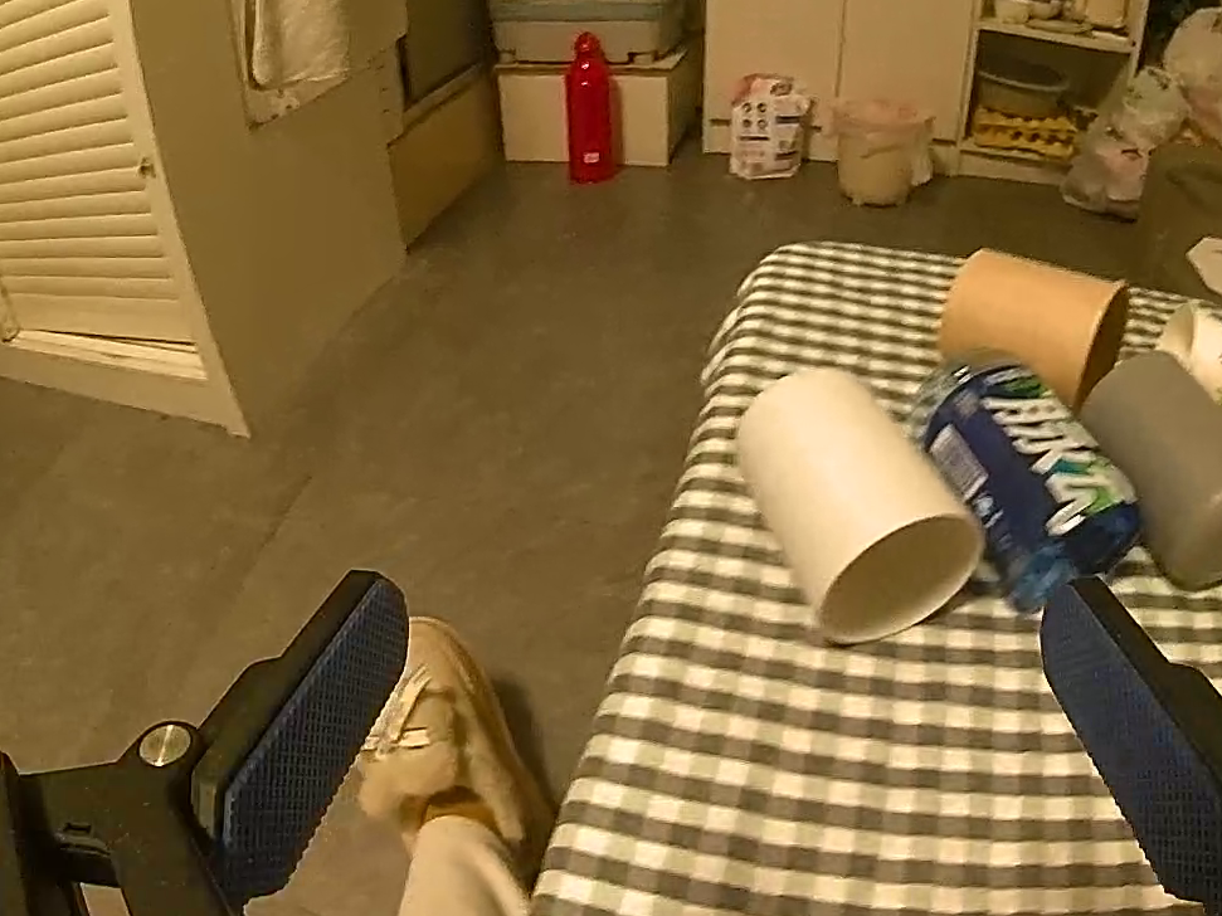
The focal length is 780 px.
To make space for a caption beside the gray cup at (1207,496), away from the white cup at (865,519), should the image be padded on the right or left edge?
right
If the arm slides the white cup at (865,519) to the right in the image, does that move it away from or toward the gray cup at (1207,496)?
toward
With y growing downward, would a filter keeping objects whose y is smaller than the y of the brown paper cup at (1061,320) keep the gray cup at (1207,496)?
no
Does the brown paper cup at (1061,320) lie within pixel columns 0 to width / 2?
no
